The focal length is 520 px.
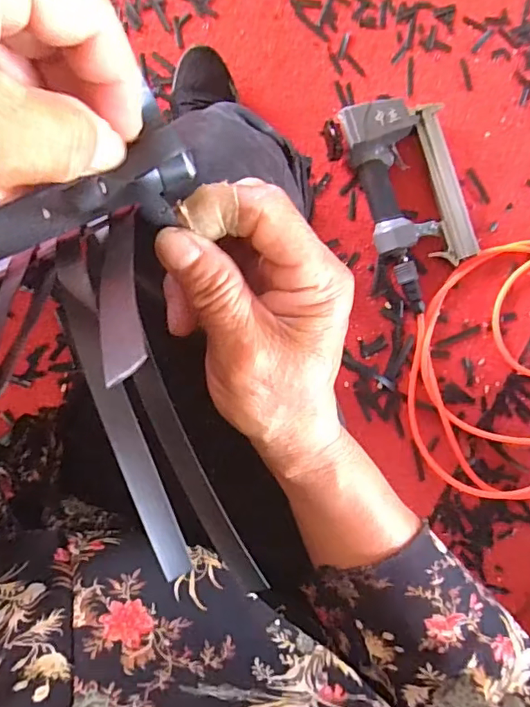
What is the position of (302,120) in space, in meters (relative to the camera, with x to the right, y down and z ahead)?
(0.052, -0.328, 0.730)

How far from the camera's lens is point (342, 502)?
214 mm

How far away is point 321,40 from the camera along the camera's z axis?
0.733m

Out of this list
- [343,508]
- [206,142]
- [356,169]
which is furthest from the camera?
[356,169]

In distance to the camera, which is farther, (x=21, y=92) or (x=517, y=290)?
(x=517, y=290)

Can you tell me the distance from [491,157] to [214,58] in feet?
1.366

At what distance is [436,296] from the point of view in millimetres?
738

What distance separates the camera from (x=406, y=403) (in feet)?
2.435

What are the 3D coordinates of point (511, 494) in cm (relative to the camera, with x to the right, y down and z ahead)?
(36.4, 20.9, 76.5)

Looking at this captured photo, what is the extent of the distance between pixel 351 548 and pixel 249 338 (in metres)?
0.106

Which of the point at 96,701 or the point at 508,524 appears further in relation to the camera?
the point at 508,524

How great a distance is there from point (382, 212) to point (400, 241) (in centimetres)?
4.9

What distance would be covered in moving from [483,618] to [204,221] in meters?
0.209

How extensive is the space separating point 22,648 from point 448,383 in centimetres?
67.6

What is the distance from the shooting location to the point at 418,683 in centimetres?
22.3

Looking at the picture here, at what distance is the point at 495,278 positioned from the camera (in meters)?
0.746

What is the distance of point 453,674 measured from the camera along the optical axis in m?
0.219

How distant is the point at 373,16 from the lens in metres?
0.738

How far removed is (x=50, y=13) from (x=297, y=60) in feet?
2.303

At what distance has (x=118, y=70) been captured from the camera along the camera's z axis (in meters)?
0.142

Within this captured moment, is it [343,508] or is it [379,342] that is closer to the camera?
[343,508]

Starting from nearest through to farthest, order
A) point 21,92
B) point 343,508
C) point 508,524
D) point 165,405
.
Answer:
1. point 21,92
2. point 165,405
3. point 343,508
4. point 508,524

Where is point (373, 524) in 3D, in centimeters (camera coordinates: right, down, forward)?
(4.6, 7.2, 21.7)
